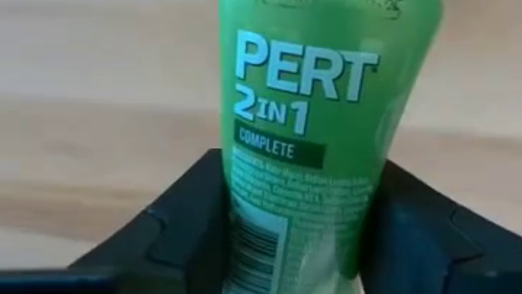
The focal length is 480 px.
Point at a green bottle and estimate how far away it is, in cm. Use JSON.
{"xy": [329, 10], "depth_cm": 6.6}
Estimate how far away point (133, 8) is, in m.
0.198
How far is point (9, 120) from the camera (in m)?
0.229
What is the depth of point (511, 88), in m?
0.179
